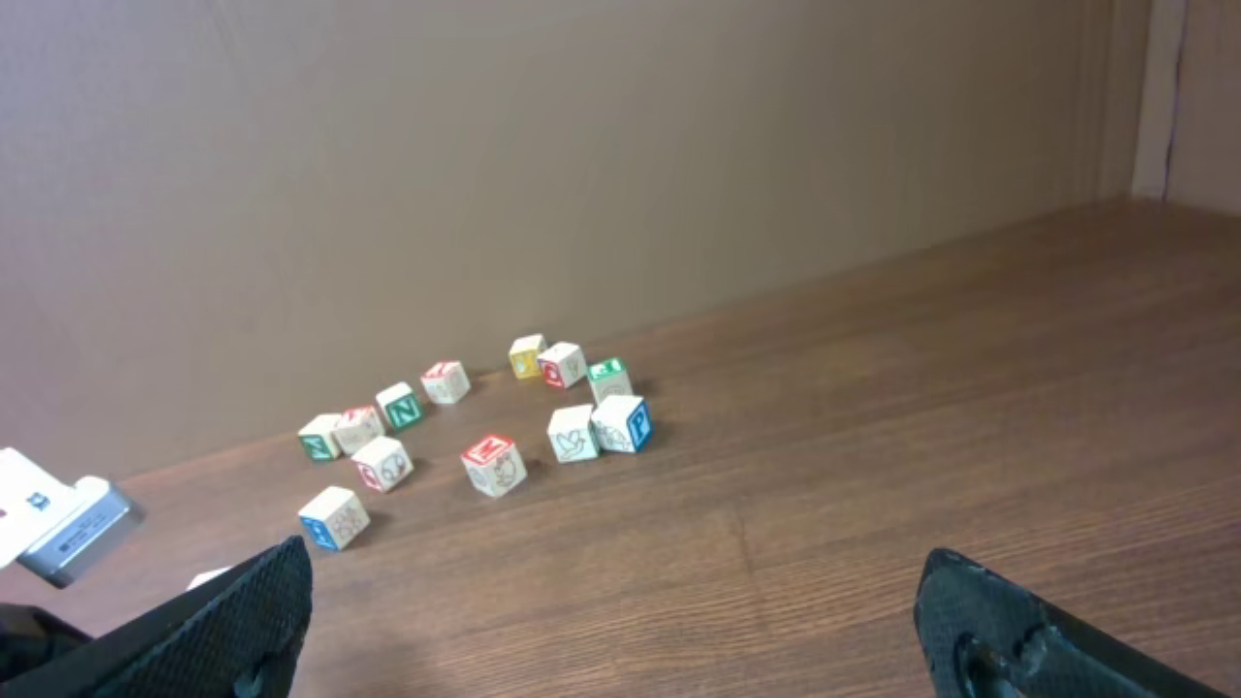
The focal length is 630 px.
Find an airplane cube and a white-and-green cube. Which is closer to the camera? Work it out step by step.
Airplane cube: at (334, 516), depth ≈ 43.3 cm
White-and-green cube: at (609, 375), depth ≈ 50.1 cm
Comparison: 43.3 < 50.1
Answer: airplane cube
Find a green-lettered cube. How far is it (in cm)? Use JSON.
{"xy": [398, 404], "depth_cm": 57.6}
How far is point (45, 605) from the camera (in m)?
0.477
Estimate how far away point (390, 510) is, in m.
0.465
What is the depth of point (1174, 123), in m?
0.556
